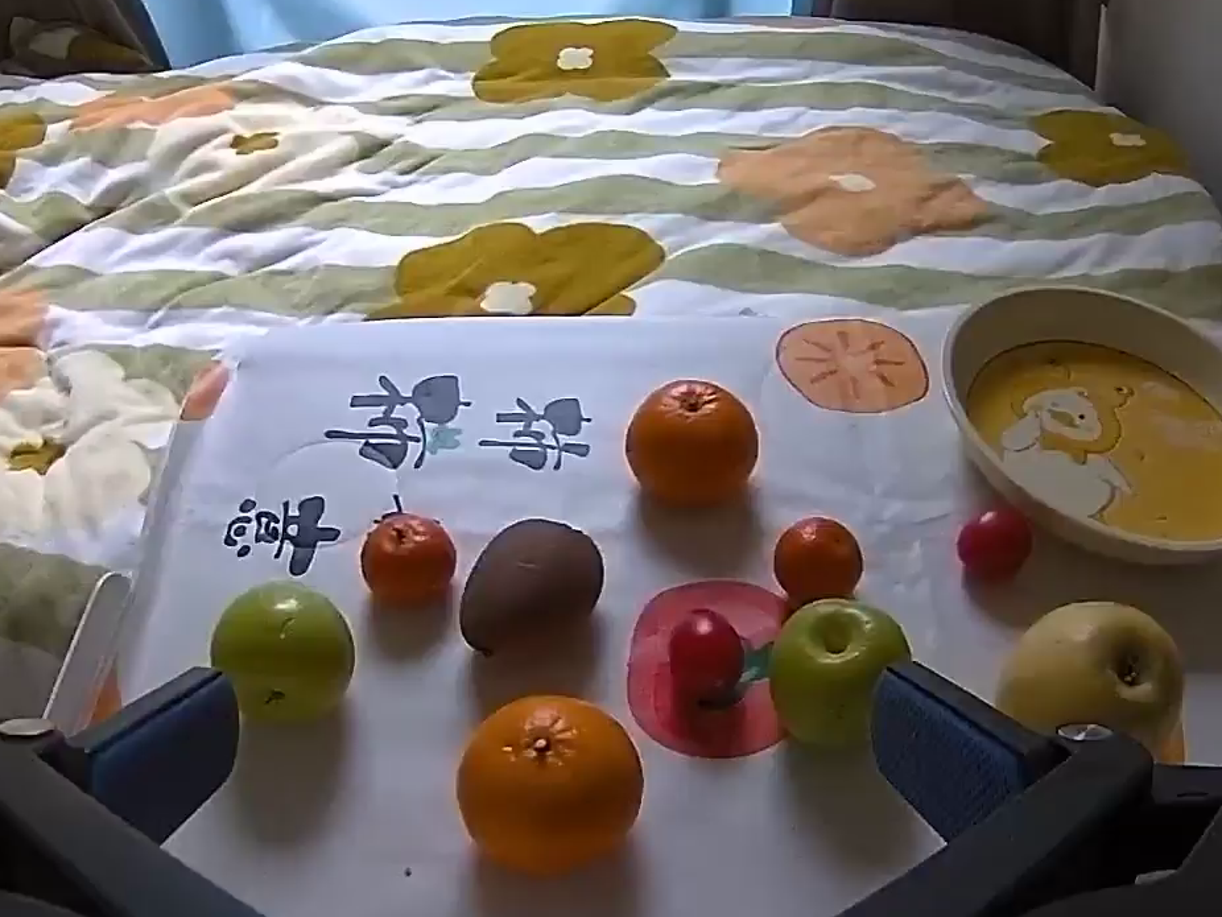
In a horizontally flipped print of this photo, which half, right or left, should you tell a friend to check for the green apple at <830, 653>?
Left.

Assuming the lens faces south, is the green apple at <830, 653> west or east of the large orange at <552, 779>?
West.

